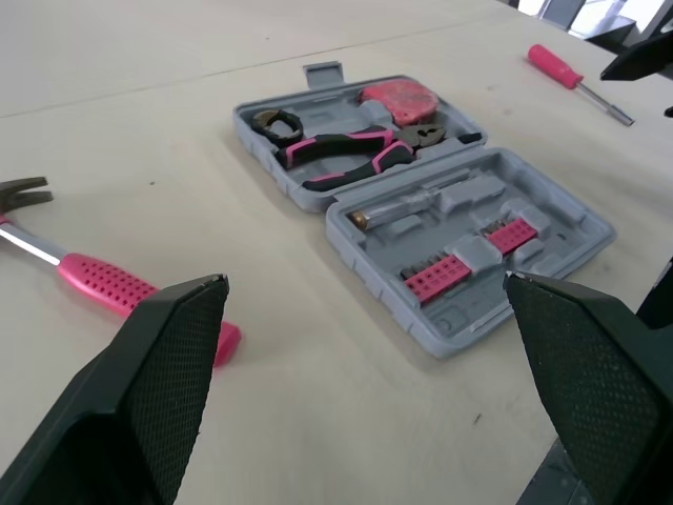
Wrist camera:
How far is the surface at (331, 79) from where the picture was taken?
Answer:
37.2cm
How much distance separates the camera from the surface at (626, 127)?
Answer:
48.9cm
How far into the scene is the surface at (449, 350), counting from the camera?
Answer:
21.2cm
